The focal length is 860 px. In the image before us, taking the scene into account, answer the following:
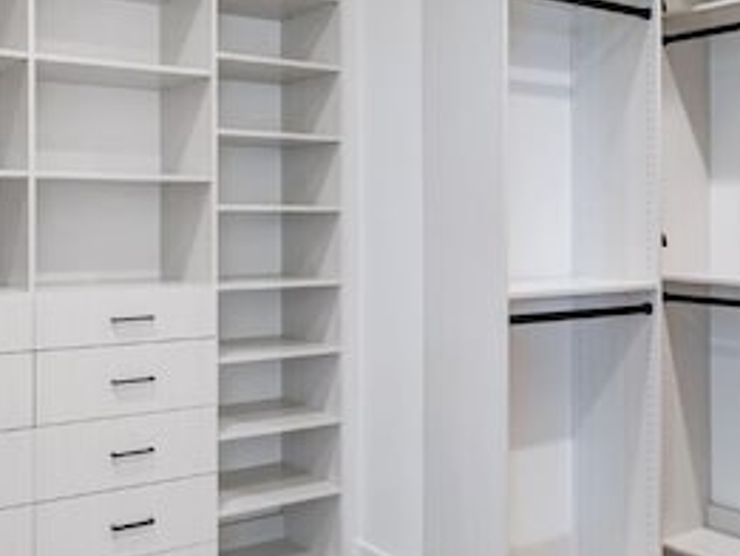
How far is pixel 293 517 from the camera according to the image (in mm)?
3221

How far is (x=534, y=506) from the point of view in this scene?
10.4 ft

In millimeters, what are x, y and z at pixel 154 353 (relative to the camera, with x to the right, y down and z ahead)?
(-646, 221, 2511)

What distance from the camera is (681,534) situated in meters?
3.47

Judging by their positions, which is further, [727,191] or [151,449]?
[727,191]

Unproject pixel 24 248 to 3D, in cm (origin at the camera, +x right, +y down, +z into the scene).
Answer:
(-97, -8, 232)

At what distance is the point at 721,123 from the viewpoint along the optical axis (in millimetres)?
3487

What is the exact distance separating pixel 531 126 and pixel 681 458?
55.2 inches

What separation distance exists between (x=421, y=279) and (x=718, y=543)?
5.24 feet

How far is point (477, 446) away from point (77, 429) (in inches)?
45.2

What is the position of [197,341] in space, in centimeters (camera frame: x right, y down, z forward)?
(-54, 19, 260)

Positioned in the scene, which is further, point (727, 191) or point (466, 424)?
point (727, 191)

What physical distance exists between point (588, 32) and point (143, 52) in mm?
1568

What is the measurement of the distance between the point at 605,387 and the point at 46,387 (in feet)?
6.21

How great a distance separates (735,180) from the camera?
3453 mm

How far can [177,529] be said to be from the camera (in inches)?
102

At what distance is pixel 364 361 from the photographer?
3.01 metres

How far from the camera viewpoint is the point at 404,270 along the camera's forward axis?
2.84 metres

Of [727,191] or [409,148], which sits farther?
[727,191]

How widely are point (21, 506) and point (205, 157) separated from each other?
1142 mm

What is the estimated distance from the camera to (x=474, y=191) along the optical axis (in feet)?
8.46
